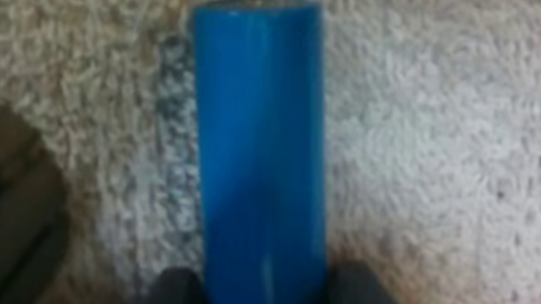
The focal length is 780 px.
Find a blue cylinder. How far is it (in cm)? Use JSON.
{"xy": [260, 56], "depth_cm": 8.4}
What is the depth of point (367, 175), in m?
0.117
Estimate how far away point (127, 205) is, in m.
0.118
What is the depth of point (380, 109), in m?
0.115
